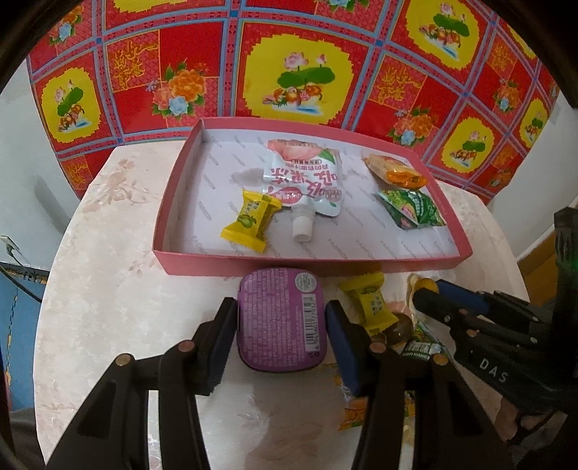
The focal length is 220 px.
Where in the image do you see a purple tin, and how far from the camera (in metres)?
(280, 318), 0.109 metres

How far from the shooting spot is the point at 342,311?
10.4 cm

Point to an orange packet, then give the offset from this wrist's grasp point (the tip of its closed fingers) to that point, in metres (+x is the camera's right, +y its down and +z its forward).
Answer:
(395, 173), offset (0.109, -0.103, 0.050)

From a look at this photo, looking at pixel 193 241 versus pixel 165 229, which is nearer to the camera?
pixel 165 229

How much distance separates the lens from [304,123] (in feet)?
0.74

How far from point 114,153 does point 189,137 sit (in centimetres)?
12.7

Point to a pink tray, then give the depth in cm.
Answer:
[253,258], 12.6 cm

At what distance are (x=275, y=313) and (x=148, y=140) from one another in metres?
0.26

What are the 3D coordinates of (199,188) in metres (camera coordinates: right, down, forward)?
(-0.072, -0.053, 0.185)

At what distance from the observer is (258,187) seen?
0.20 m

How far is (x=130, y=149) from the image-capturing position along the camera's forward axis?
207 mm

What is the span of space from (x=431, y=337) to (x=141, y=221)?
0.828 ft

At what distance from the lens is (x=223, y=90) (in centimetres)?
18.7

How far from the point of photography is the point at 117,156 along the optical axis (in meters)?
0.20

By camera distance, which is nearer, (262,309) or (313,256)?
(262,309)

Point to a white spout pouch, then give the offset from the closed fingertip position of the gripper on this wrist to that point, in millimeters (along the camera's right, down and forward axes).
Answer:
[307, 180], offset (22, -88, 41)

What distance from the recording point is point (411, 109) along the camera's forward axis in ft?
0.67

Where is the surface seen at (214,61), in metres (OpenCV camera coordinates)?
(-0.066, -0.185, 0.156)

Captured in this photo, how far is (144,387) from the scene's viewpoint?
0.06 metres

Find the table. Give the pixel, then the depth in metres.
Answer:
[108,289], 0.124 metres

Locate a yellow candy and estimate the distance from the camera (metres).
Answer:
(251, 220), 0.153 metres

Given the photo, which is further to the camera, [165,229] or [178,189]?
[178,189]

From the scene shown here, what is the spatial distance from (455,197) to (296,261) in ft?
1.07
